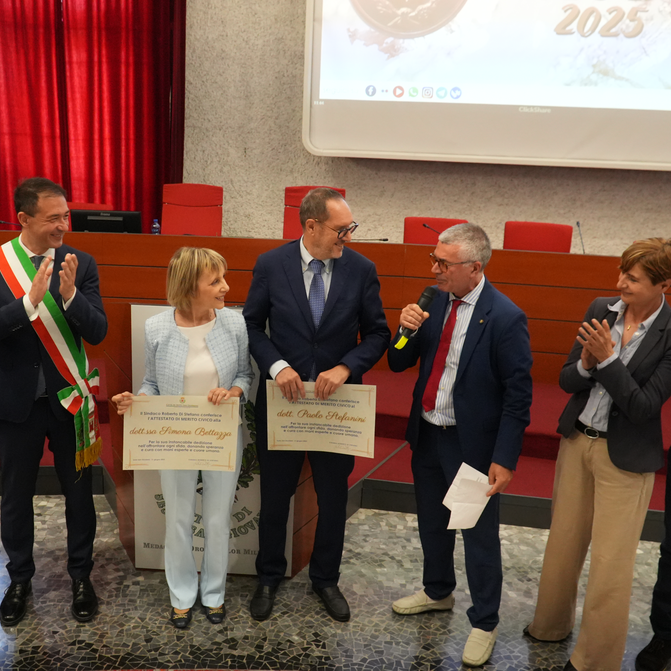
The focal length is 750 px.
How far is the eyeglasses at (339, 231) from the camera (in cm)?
293.2
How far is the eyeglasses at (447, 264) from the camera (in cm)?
288.3
